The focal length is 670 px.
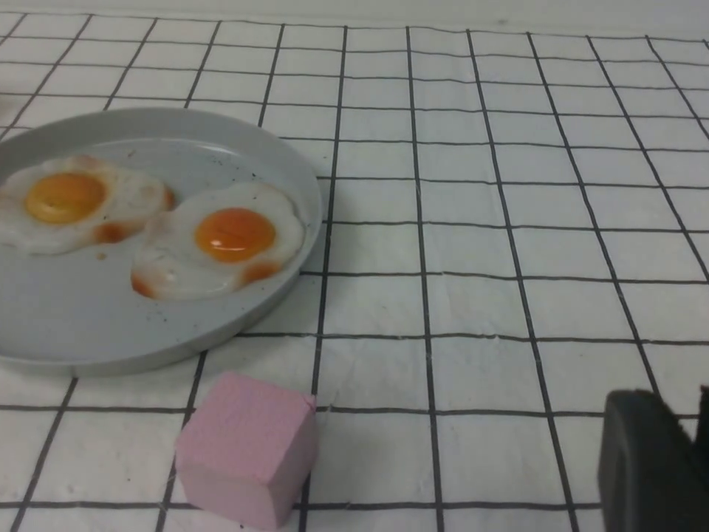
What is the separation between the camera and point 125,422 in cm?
26.4

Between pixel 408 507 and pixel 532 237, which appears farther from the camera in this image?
pixel 532 237

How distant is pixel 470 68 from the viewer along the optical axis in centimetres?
48.3

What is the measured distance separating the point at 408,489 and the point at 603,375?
100 millimetres

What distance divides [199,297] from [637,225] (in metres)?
0.229

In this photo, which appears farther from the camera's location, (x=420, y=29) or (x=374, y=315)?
(x=420, y=29)

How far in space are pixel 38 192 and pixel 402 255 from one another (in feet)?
0.602

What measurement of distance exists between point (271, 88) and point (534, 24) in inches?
8.79

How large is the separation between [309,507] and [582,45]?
42.3cm

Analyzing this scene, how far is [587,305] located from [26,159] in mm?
298

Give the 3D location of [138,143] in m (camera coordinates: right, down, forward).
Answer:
(-0.122, -0.069, 0.394)

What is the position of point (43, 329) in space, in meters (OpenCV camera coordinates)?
(-0.131, 0.027, 0.297)

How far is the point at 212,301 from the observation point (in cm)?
30.8

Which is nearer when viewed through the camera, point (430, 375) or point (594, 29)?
point (430, 375)

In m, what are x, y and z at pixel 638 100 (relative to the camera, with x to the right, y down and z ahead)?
(0.196, -0.115, 0.452)

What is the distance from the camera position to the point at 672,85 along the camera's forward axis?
0.468 metres

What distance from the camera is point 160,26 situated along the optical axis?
0.523 meters

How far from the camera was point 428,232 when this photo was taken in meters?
0.347

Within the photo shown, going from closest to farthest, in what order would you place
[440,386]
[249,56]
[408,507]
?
[408,507] < [440,386] < [249,56]

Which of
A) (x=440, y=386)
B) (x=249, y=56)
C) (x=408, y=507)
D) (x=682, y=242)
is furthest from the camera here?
(x=249, y=56)

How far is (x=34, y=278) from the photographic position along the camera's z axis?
32.0 centimetres

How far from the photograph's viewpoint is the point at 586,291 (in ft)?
1.032

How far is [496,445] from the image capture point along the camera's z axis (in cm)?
25.3
